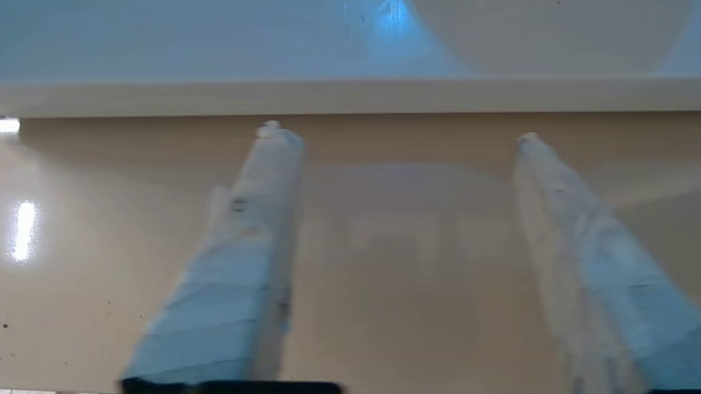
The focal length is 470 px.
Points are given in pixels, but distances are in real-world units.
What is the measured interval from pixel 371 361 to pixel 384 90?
102mm

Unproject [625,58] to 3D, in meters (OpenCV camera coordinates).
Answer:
(0.081, -0.041, 0.134)

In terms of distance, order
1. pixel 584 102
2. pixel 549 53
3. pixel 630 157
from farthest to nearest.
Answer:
pixel 630 157, pixel 584 102, pixel 549 53

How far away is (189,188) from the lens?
0.644 ft

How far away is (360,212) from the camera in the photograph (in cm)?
18.8

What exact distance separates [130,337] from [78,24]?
0.12 meters

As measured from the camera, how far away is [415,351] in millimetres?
181

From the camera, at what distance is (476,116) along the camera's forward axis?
0.19 m

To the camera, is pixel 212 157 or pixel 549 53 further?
pixel 212 157

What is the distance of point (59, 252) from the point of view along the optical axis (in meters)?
0.20

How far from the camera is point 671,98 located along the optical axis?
0.497 ft

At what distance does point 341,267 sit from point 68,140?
0.423 feet

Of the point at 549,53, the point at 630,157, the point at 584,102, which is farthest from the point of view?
the point at 630,157

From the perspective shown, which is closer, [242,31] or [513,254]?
[242,31]

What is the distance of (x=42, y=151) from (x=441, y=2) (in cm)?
17.6

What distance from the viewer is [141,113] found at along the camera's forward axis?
0.18 meters

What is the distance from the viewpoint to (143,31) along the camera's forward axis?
0.15 meters

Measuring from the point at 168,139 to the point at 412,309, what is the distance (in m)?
0.12

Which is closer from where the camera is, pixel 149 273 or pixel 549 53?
pixel 549 53

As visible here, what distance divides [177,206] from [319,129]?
6.6 centimetres

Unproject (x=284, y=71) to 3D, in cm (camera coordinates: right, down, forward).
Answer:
(-2.0, -3.9, 14.5)

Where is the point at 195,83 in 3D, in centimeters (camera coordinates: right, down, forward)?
(-4.9, -3.6, 14.9)

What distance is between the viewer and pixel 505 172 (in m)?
0.18
